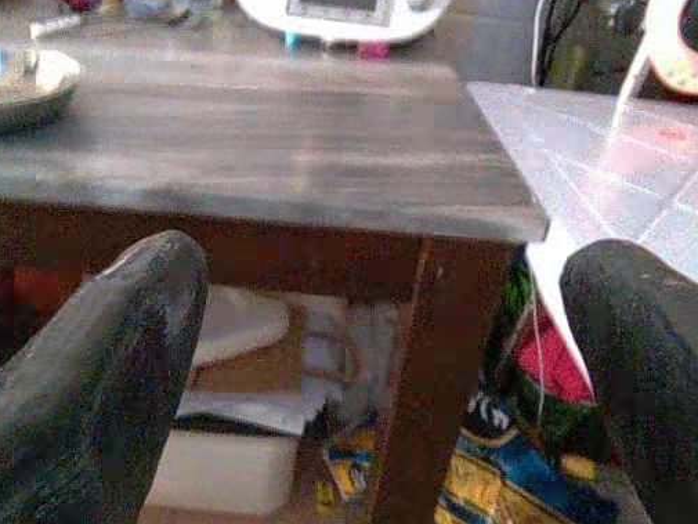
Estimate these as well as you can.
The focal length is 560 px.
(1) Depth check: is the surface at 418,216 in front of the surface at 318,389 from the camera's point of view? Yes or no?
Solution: yes
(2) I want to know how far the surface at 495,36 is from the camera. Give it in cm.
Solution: roughly 89.3 cm
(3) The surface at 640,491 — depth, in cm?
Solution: roughly 8.0 cm
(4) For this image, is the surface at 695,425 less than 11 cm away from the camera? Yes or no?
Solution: yes
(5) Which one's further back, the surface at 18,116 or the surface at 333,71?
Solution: the surface at 333,71
